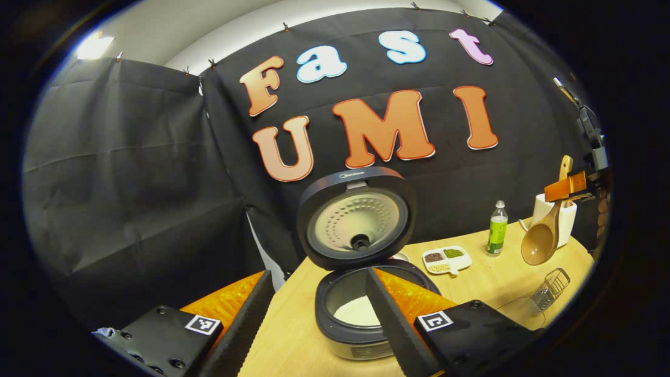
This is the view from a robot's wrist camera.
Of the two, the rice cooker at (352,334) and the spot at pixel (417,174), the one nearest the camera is the rice cooker at (352,334).
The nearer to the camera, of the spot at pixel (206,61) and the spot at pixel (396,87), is the spot at pixel (396,87).
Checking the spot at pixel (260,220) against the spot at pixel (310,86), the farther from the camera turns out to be the spot at pixel (260,220).
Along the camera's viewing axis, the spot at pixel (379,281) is 122 mm out.
